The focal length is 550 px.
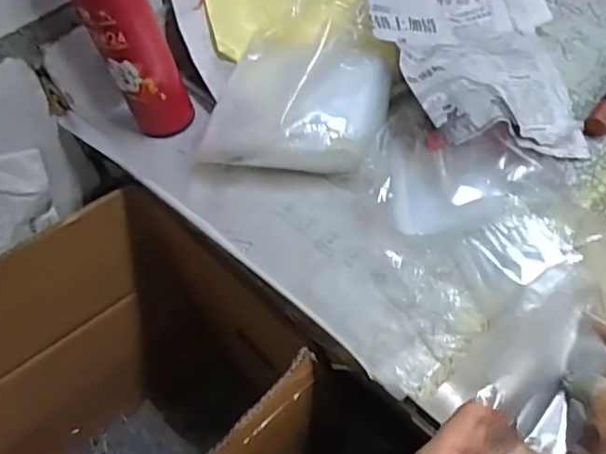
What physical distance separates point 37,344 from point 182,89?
345 mm

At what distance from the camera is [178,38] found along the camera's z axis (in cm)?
69.7

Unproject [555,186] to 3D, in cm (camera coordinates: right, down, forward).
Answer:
(25.8, -4.0, 53.9)

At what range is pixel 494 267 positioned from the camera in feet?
1.579

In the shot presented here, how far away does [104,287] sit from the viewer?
716mm

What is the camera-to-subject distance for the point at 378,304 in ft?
1.565

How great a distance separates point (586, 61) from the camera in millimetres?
663

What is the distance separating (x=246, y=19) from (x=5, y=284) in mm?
406

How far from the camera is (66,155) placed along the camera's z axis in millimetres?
717

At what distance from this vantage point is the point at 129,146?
672 millimetres

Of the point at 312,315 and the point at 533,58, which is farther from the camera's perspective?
the point at 533,58

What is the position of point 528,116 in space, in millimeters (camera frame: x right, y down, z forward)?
(236, -112, 564)

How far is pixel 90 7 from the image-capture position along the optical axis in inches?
22.07

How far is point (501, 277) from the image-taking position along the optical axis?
1.561 feet

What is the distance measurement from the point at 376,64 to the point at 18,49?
1.219ft

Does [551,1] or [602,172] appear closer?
[602,172]

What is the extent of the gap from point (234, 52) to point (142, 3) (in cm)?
12.0

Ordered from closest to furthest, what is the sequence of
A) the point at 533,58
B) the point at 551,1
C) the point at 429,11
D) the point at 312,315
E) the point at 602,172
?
the point at 312,315, the point at 602,172, the point at 533,58, the point at 429,11, the point at 551,1

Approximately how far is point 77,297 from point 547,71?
60.4cm

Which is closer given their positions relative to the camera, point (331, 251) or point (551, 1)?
point (331, 251)

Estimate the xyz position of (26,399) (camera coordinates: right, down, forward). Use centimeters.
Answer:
(-34.3, 22.3, 72.1)

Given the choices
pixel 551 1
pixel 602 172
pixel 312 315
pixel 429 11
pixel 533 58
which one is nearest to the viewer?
pixel 312 315

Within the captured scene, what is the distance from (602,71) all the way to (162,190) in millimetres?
529
